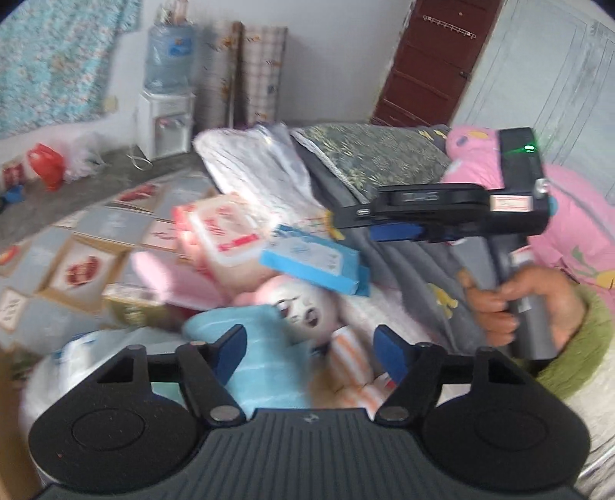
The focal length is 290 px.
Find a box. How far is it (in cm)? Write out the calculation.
Position in the image: (323, 262)
Edge pixels: (268, 243), (360, 276)
Apparent size = √((360 − 268)² + (276 − 243)²) = 98 px
Real size ≈ 11.1 cm
Depth = focal length × real size / apparent size = 290 × 11.1 / 98 = 32.8 cm
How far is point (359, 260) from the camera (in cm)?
35.1
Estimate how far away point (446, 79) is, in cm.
198.2
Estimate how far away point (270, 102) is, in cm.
164.4
